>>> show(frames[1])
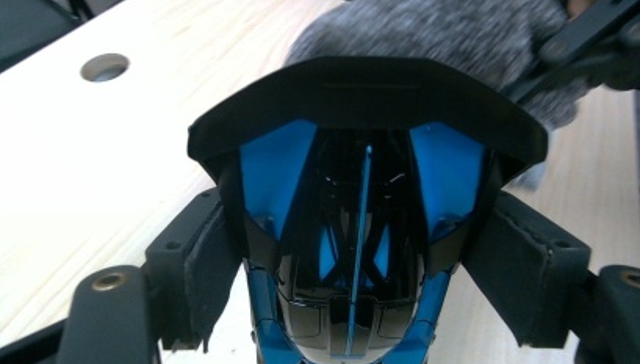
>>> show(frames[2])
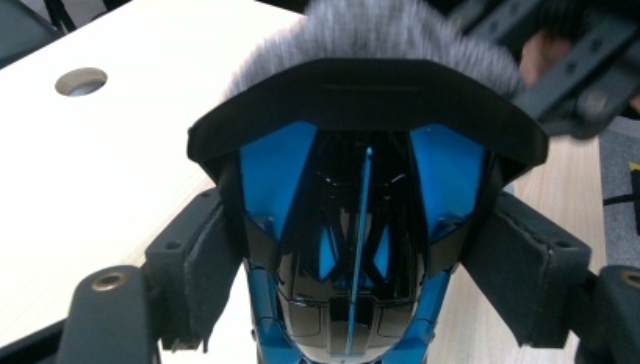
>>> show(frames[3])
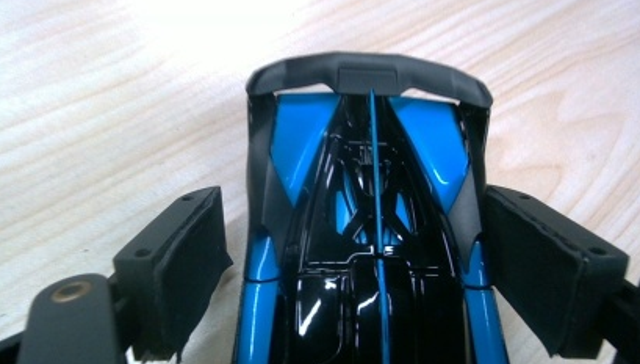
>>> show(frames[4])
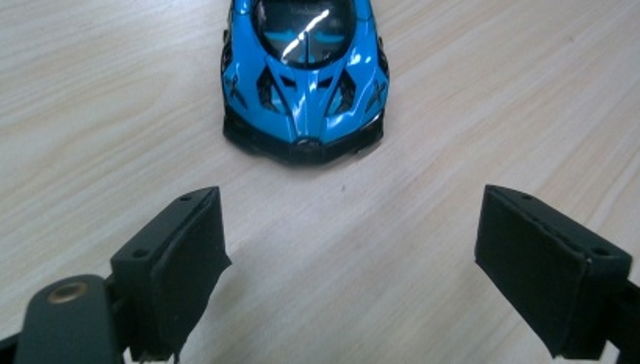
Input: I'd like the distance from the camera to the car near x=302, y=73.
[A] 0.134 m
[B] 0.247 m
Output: A
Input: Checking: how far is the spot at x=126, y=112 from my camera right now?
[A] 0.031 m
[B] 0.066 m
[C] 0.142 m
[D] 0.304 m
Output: C
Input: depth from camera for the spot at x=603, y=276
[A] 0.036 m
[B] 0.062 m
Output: B
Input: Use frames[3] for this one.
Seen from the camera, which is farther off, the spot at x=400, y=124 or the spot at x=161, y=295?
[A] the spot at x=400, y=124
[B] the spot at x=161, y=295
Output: A
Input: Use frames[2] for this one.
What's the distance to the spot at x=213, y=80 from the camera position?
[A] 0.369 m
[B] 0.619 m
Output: A
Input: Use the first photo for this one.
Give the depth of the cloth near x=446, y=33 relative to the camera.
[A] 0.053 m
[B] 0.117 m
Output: B
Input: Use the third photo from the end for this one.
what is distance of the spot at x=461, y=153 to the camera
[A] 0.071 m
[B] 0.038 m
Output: A
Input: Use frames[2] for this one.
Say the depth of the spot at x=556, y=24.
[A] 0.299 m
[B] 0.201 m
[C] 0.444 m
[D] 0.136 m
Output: D
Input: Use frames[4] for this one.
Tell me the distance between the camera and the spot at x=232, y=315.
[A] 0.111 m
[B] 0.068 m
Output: A
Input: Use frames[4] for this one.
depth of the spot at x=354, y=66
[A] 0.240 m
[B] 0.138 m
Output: B
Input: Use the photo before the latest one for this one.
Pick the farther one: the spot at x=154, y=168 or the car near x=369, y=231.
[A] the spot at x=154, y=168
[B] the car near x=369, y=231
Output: A
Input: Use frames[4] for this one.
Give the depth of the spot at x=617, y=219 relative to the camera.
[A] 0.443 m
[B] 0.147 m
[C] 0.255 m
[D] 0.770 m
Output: B
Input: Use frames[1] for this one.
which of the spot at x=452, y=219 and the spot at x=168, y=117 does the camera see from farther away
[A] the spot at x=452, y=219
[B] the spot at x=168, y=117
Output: B
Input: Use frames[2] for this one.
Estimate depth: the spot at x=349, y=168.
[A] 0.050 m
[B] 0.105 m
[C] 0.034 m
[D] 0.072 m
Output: D
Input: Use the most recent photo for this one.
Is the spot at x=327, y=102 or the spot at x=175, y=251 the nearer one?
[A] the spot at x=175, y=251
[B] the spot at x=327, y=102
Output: A
